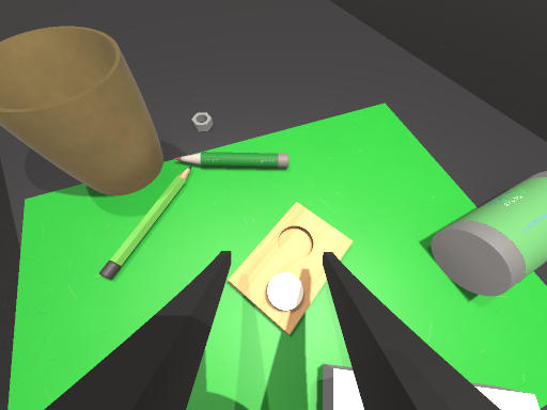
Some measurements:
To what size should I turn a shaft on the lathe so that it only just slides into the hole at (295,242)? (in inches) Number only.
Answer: 1.2
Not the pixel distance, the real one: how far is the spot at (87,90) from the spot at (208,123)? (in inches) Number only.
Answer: 5.3
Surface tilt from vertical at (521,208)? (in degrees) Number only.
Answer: 63
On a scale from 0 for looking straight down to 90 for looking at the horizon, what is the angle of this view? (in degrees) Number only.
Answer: 28
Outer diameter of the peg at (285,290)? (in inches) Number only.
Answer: 1.0
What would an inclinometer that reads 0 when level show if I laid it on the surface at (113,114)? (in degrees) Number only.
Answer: 89
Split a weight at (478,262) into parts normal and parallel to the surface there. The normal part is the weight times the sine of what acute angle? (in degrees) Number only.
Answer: 0
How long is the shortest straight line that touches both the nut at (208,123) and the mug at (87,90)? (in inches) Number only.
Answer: 1.7
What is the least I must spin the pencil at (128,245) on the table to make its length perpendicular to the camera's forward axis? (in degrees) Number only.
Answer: 66
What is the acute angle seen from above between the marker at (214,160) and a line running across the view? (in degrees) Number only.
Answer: 0
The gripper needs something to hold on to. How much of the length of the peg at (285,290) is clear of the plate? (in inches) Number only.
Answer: 0.4
